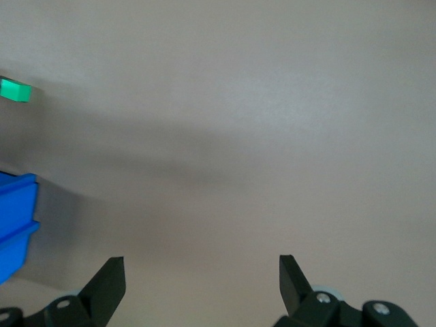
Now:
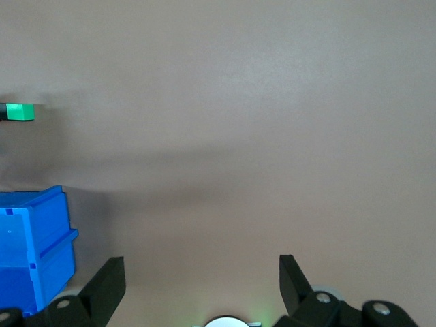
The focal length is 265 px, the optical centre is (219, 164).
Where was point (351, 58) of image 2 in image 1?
[357, 140]
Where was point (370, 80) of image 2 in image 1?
[369, 165]
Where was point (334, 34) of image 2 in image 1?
[348, 112]
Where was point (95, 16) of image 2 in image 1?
[121, 21]
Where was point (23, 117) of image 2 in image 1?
[16, 97]
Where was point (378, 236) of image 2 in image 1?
hidden
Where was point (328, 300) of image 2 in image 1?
on the gripper
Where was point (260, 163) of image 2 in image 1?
[241, 212]
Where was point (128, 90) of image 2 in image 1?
[132, 103]
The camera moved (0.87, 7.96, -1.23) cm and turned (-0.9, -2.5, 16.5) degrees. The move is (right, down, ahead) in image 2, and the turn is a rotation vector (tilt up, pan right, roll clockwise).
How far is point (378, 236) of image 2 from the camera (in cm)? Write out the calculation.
Match in image 1: hidden, so can't triangulate
Depth ≈ 63.5 cm
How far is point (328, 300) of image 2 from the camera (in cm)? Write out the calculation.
Match in image 1: it moves with the camera, so can't triangulate
Depth ≈ 10.1 cm
